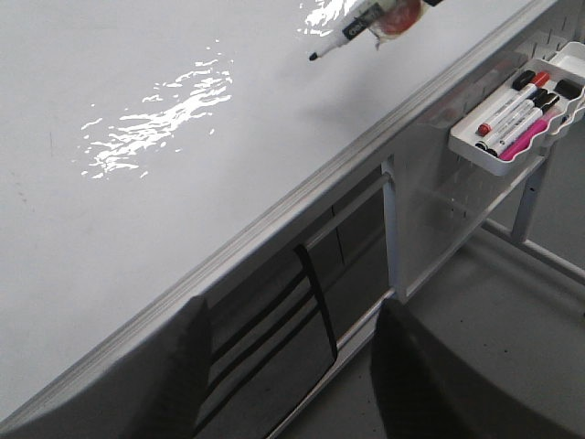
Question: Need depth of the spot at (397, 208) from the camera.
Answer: ~22 inches.

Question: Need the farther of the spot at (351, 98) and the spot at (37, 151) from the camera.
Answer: The spot at (351, 98).

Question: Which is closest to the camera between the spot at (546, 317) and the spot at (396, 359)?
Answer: The spot at (396, 359).

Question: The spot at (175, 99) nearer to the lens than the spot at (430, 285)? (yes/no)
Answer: Yes.

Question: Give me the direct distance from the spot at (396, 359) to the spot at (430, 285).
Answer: ~46 inches.

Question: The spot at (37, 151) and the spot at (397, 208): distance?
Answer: ~16 inches.

